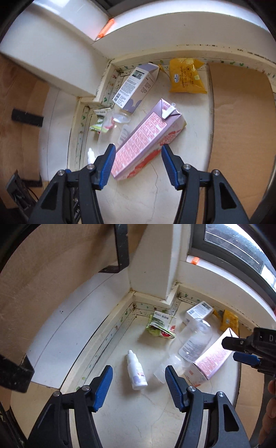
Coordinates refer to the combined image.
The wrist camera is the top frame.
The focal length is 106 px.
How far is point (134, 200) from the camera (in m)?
0.17
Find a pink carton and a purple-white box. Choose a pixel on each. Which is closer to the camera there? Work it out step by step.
Pink carton: pixel (146, 141), depth: about 13.0 cm
Purple-white box: pixel (136, 86), depth: about 18.0 cm
Compare the depths: 13.0 < 18.0
Answer: pink carton
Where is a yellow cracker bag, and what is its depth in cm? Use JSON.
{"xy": [187, 77], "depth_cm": 14.0}
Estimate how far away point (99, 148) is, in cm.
23.8
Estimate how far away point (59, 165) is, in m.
0.22
